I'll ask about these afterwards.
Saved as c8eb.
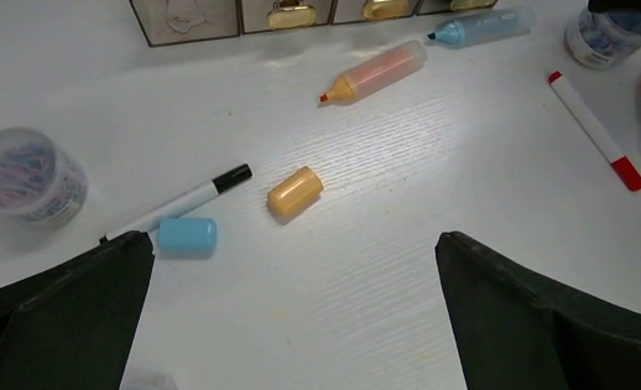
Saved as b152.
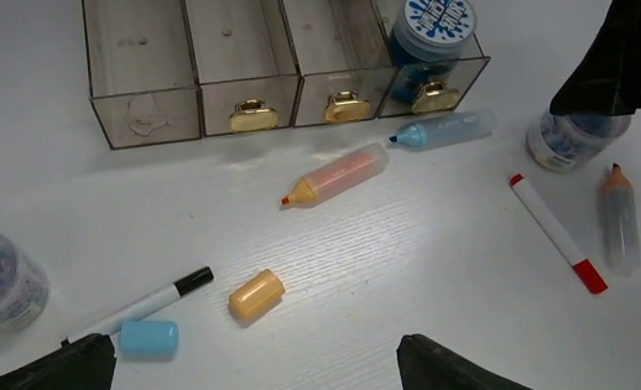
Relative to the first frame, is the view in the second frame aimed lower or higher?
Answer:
higher
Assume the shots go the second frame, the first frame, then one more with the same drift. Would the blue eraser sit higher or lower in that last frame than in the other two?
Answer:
higher
